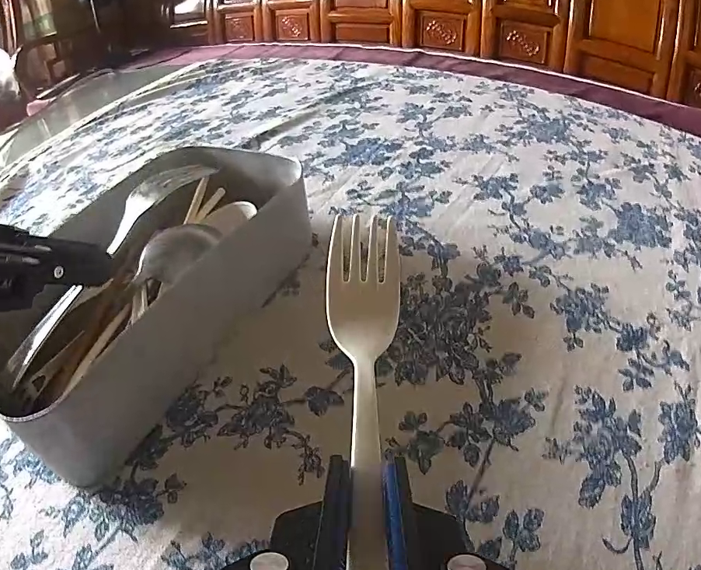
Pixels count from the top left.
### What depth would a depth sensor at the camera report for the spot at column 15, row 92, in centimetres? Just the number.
140.8

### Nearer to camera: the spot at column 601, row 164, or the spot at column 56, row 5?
spot at column 601, row 164

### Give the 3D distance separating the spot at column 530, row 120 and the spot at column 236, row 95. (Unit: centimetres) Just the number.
35.5

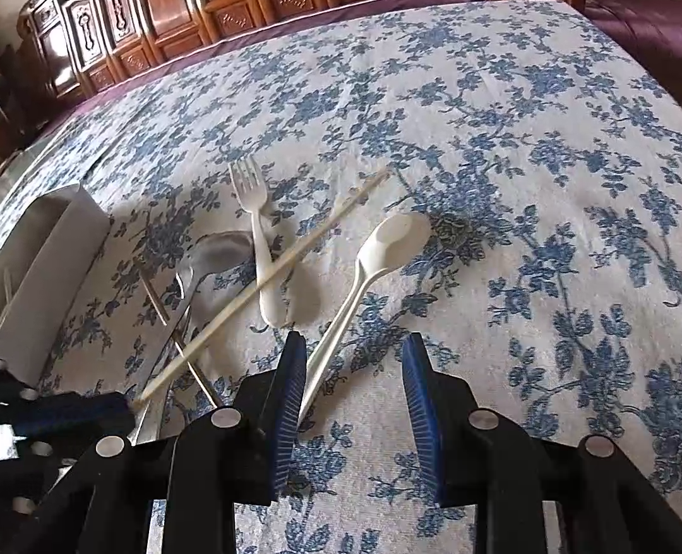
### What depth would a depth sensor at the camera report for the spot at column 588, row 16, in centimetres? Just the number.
52.1

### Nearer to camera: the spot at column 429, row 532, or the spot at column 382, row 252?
spot at column 429, row 532

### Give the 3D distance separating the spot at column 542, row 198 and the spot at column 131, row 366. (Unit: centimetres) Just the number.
28.4

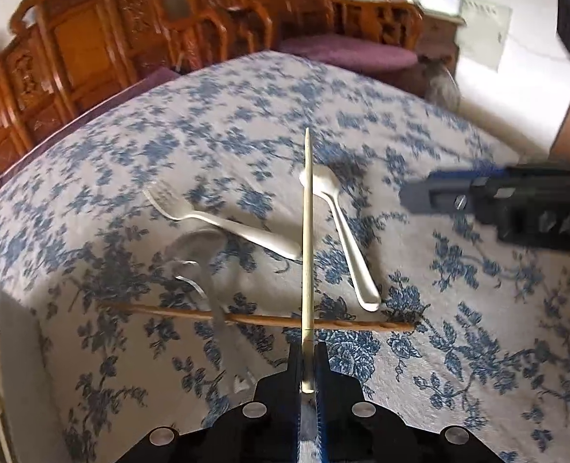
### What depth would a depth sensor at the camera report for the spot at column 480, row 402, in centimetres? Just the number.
12.7

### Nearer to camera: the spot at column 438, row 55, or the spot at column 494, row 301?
spot at column 494, row 301

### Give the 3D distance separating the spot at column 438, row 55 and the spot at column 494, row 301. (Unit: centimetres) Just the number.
157.5

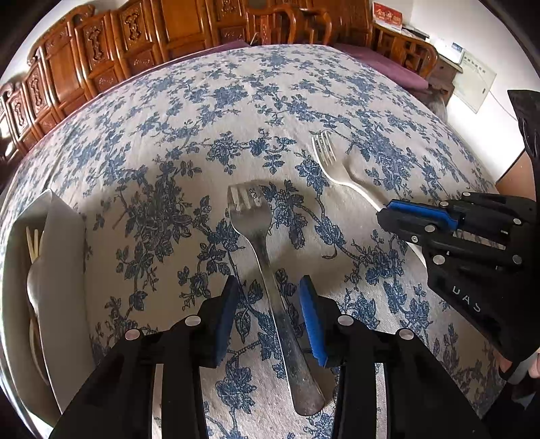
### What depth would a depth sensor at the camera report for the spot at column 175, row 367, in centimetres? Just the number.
5.2

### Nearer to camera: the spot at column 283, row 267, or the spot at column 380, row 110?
spot at column 283, row 267

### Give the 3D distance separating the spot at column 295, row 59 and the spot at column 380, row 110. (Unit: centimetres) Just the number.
22.9

